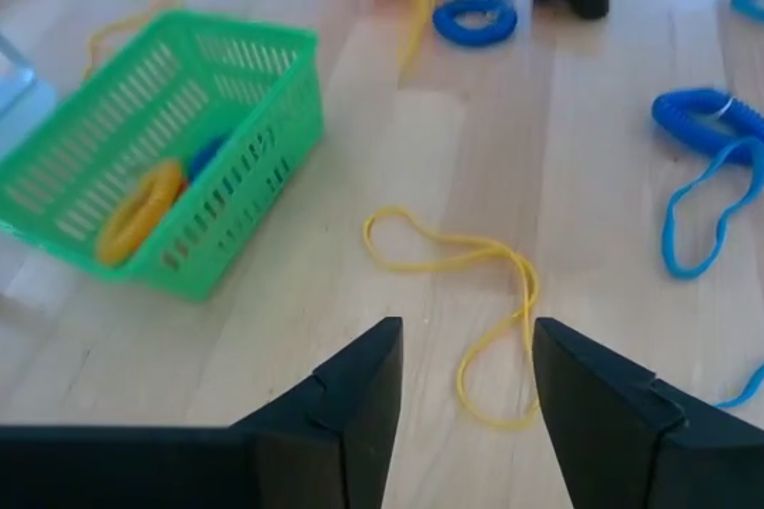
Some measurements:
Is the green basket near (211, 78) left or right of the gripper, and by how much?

14.5 centimetres to the left

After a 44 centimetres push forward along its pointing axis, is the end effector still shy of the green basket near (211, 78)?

no

